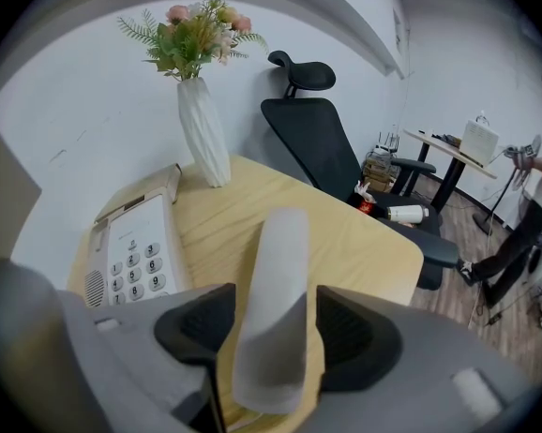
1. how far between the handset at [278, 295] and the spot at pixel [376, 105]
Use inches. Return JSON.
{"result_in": 80.1}
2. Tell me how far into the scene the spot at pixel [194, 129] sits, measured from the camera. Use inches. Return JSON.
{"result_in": 8.0}
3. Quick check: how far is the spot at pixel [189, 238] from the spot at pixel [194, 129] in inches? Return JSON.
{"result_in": 7.2}
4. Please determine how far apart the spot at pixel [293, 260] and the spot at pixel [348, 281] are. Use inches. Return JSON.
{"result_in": 3.0}
